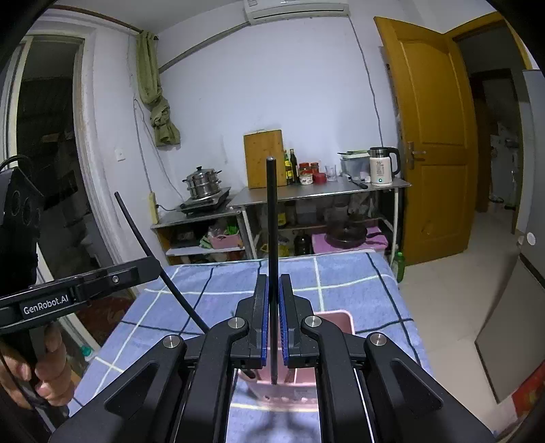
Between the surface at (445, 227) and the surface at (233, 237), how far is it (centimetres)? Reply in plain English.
The distance from the surface at (233, 237) to the surface at (445, 227) is 168.8 cm.
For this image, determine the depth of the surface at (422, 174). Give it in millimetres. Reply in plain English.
From the lens, the surface at (422, 174) is about 1148 mm away.
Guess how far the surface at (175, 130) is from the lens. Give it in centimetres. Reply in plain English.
Along the camera's viewing axis, the surface at (175, 130) is 153.8 cm out.
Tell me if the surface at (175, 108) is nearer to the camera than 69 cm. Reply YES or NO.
NO
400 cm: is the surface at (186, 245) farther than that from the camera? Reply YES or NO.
NO
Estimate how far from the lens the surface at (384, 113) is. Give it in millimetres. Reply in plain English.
The surface at (384, 113) sits 1326 mm from the camera.
